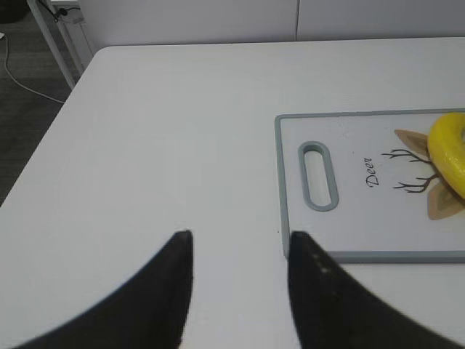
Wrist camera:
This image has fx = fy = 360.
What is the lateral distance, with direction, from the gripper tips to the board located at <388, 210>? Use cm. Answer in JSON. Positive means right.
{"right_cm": 16.9}

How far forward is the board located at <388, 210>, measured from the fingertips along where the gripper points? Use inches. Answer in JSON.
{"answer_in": 10.2}

